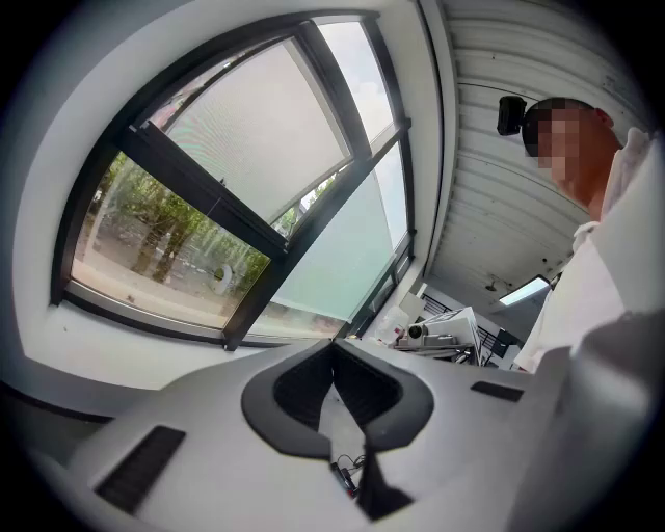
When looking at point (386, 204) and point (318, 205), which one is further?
point (386, 204)

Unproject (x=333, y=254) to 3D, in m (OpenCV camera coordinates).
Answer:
(0.019, -0.083, 1.295)

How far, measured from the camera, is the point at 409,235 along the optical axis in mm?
2421

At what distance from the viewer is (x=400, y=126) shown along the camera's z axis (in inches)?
38.76

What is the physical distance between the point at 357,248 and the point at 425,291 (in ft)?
12.416

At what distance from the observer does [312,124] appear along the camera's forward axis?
0.706 m

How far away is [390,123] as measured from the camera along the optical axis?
3.439ft

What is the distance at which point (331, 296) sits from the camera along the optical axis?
1596 millimetres

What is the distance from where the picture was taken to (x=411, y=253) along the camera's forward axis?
122.07 inches

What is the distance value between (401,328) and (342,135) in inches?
75.33

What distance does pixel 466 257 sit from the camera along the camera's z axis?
2313 mm

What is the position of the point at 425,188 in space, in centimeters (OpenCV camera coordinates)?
(112.4, -89.6, 159.1)

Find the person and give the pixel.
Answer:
(613, 270)

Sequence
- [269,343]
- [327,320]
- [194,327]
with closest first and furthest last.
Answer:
[194,327] → [269,343] → [327,320]

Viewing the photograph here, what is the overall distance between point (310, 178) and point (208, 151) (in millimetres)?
610

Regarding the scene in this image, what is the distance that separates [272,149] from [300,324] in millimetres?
1441

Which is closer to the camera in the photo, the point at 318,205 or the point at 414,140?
the point at 318,205

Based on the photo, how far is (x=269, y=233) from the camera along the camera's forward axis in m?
0.706
